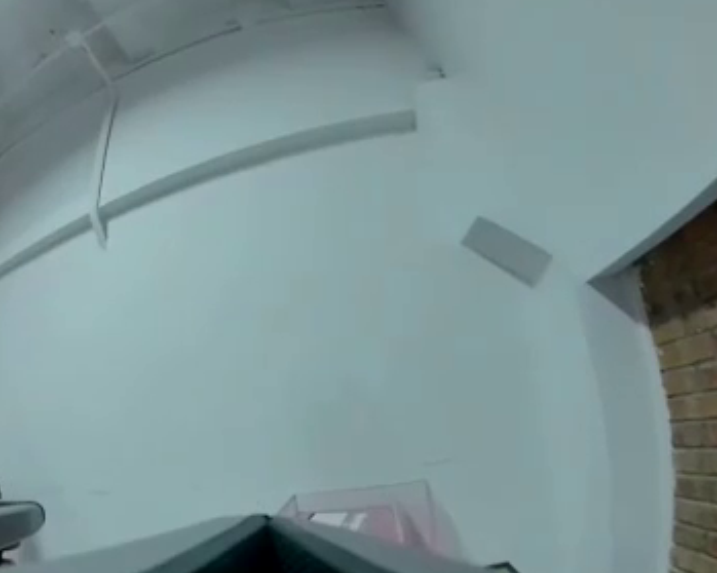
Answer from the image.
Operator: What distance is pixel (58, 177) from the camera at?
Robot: The camera is 1053 mm from pixel (58, 177).
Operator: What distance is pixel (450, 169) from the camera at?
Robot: The camera is 946 mm from pixel (450, 169).
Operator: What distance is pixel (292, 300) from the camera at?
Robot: The camera is 842 mm from pixel (292, 300).
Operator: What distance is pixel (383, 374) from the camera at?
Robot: The camera is 763 mm from pixel (383, 374).
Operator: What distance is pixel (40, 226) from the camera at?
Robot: The camera is 944 mm from pixel (40, 226).
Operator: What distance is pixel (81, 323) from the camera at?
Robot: The camera is 822 mm from pixel (81, 323).
